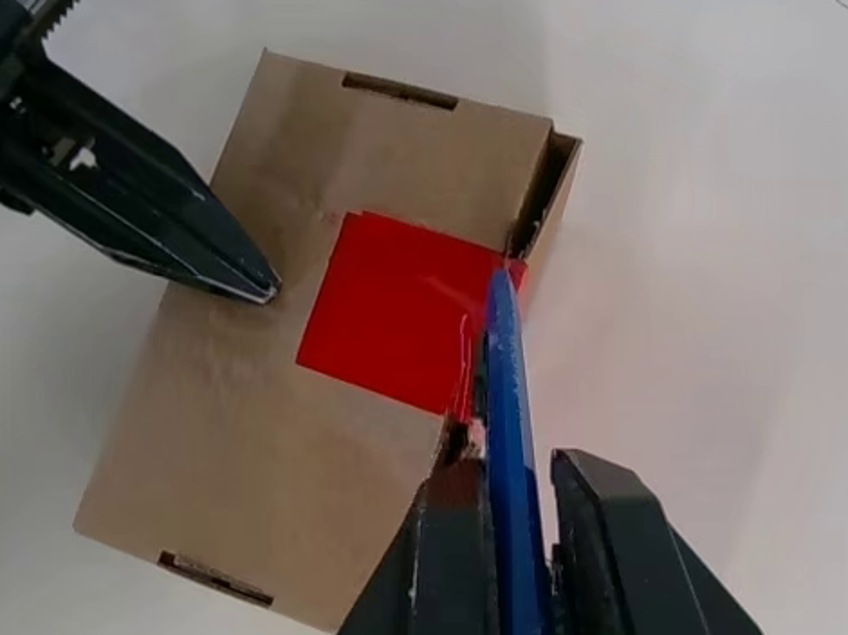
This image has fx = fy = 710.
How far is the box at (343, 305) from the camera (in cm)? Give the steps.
Physical size ≈ 14.5 cm
Edge pixels: (227, 590), (431, 92)
Size in pixels = sqrt((431 - 227)^2 + (590 - 92)^2) = 538 px
Distance from the camera = focal length * physical size / size in pixels = 710 * 14.5 / 538 = 19.1 cm
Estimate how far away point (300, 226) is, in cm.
19.2
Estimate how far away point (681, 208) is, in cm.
25.2
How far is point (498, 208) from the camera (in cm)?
19.0
